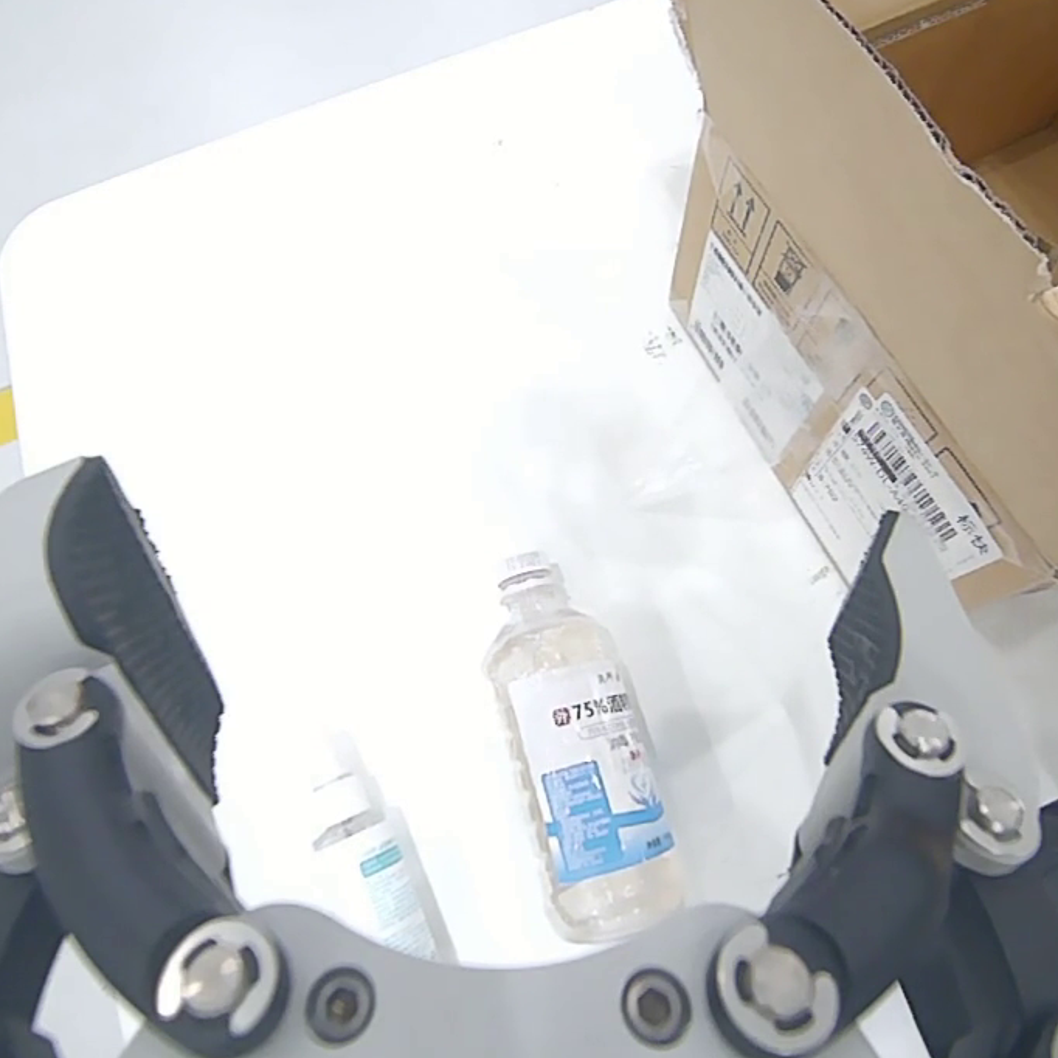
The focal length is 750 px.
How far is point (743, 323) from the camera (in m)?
0.373
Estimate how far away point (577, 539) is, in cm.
43.1
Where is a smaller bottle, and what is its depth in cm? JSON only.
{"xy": [371, 883], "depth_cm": 35.0}
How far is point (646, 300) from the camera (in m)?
0.475
